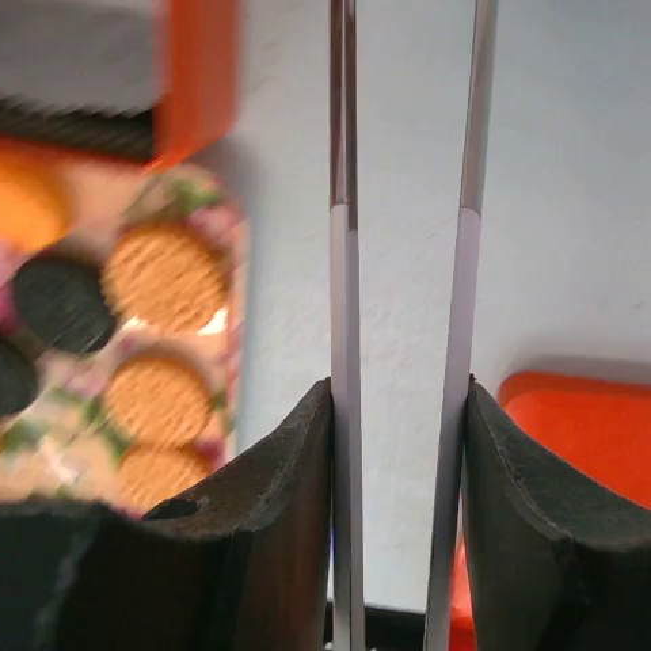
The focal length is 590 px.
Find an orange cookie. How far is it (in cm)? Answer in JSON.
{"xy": [163, 271], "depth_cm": 23.7}
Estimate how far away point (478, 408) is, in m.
0.122
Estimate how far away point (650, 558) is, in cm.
4.2
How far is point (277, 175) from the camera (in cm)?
23.2
